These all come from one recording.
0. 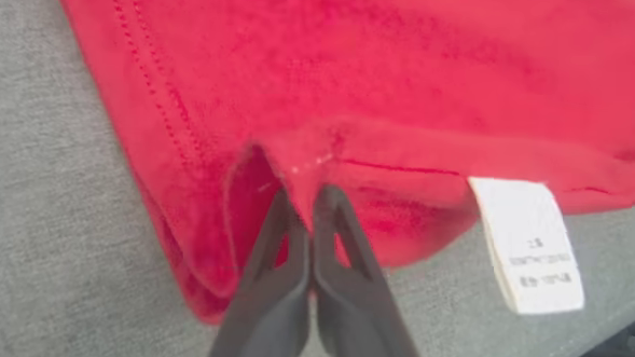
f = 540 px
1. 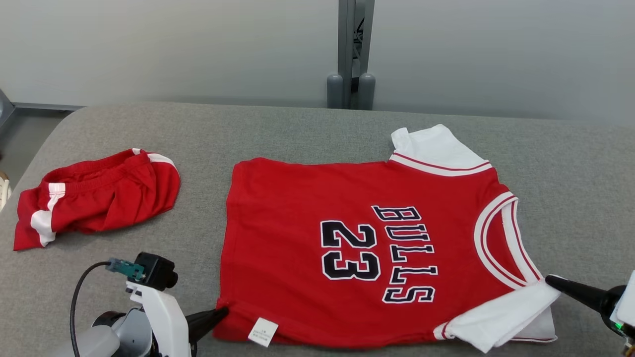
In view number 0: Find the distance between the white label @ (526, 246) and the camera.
~4.5 inches.
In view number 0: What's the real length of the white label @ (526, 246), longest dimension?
~1.2 inches.
